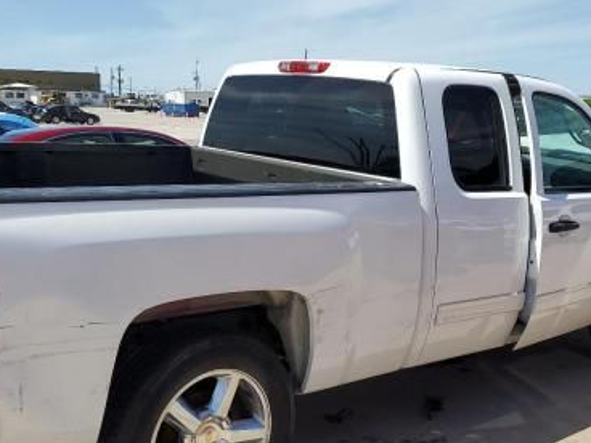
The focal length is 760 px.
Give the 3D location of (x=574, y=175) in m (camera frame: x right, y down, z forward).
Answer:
(1.63, -0.26, 4.53)

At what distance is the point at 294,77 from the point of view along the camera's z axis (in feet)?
14.1

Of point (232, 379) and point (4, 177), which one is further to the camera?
point (4, 177)

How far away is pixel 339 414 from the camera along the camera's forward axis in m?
4.35

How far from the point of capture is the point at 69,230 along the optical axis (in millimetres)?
2430

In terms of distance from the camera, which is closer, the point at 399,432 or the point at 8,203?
the point at 8,203

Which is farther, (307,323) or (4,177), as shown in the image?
(4,177)

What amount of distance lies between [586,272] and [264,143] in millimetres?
2020

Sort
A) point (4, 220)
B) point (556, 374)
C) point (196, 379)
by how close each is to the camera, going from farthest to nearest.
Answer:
point (556, 374) → point (196, 379) → point (4, 220)

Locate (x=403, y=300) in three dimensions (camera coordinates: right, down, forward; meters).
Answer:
(0.49, 0.36, 3.43)

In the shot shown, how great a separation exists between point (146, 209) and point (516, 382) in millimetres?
3304

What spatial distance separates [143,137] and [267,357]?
802cm

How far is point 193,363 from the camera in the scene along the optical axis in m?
2.82

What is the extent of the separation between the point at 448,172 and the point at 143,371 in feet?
5.79

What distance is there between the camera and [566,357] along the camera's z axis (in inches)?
221

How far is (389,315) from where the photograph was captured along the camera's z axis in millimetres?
3387

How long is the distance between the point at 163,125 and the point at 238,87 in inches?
1858

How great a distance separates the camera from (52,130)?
10.0 meters

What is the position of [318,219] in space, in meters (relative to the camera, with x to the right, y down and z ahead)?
(0.09, -0.01, 3.09)

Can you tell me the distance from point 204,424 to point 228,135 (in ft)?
7.47

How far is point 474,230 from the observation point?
146 inches

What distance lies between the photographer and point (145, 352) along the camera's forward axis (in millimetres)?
2767

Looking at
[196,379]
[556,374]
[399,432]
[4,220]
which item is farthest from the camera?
[556,374]
